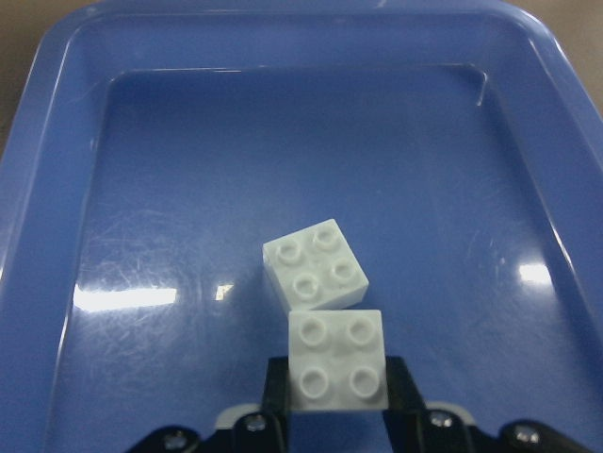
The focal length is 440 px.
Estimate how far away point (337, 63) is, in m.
0.257
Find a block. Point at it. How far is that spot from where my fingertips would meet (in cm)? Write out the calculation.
Where the fingertips would meet: pixel (335, 384), depth ≈ 16.0 cm
Block: pixel (335, 344), depth ≈ 14.5 cm
Ahead = object depth − fingertip depth = 14.5 − 16.0 = -1.5 cm
Right of the fingertips ≈ -0.1 cm
Down from the fingertips ≈ -1.8 cm
Distance = √(ahead² + right² + down²) = √((-1.5)² + (-0.1)² + (-1.8)²) = 2.3 cm
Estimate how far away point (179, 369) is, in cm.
16.7
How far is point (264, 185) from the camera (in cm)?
21.2
